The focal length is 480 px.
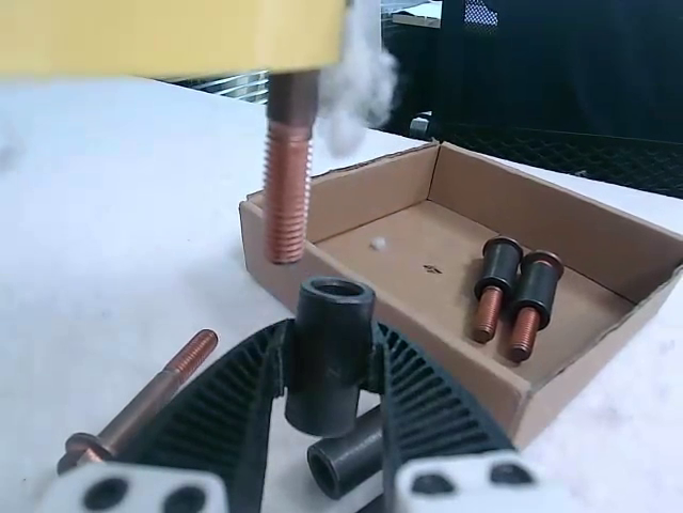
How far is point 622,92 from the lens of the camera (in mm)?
559

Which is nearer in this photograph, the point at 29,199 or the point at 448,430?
the point at 448,430

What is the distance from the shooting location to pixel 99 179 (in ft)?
1.187

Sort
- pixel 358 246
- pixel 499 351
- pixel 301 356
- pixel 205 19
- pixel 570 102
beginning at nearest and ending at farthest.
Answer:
1. pixel 205 19
2. pixel 301 356
3. pixel 499 351
4. pixel 358 246
5. pixel 570 102

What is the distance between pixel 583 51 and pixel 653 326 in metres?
0.445

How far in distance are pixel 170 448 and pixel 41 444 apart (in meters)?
0.129

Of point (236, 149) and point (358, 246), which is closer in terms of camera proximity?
point (358, 246)

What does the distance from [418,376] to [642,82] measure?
591 millimetres

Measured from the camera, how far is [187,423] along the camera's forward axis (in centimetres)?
8.5

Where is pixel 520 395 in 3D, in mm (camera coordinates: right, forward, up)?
(47, 136, -39)

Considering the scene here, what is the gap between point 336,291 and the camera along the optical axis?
125 millimetres

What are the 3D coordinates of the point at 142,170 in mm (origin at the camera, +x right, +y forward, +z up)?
(-165, 379, 68)

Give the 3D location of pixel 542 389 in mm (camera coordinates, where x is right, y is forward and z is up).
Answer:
(55, 141, -39)

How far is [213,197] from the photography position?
1.132 feet

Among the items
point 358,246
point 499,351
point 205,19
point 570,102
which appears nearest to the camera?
point 205,19

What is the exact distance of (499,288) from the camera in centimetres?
22.2

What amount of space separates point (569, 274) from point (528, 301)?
0.201 ft

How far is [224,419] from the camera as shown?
86 mm

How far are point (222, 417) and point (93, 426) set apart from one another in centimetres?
12.1

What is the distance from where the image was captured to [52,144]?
0.415 m

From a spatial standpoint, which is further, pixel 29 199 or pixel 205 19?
pixel 29 199

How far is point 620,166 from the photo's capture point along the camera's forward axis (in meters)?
0.585

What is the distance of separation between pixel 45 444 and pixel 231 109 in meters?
0.417
